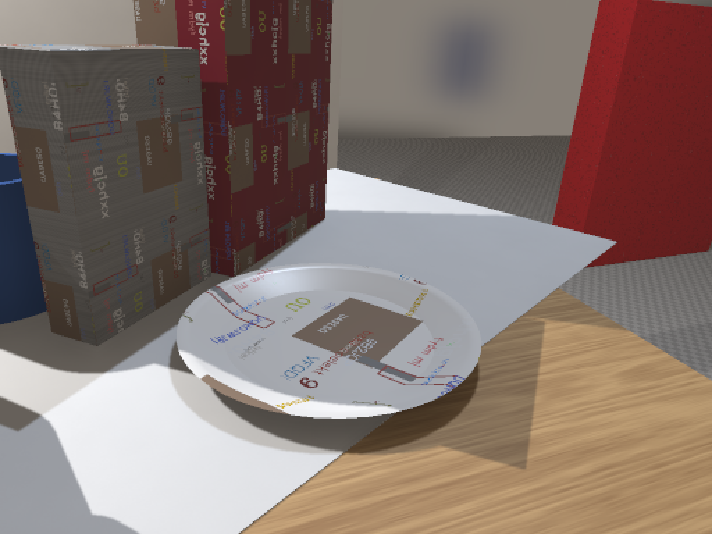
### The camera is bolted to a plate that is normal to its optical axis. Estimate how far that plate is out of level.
roughly 67 degrees

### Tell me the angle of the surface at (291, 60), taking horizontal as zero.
roughly 90 degrees

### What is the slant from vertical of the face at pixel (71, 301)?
roughly 0 degrees

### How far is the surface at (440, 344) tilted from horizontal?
roughly 23 degrees

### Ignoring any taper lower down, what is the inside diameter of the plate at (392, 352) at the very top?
roughly 16 cm

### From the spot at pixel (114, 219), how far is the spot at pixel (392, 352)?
roughly 16 cm

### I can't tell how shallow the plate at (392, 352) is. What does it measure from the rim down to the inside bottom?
roughly 1 cm

